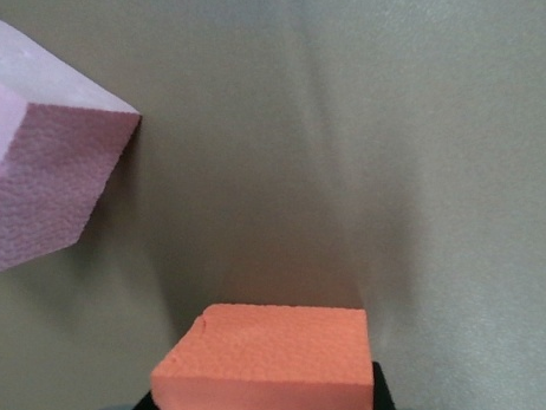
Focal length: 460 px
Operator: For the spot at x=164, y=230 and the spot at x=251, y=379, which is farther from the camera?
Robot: The more distant is the spot at x=164, y=230.
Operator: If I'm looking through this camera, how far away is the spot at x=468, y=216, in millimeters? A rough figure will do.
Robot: About 155 millimeters from the camera.
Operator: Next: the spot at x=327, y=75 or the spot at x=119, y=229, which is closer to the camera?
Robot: The spot at x=327, y=75 is the nearer one.
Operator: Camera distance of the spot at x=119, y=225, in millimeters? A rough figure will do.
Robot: About 182 millimeters.
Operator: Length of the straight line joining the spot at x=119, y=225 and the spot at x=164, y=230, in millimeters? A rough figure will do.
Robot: It's about 18 millimeters.
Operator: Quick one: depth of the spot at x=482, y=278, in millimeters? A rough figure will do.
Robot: That's 157 millimeters.
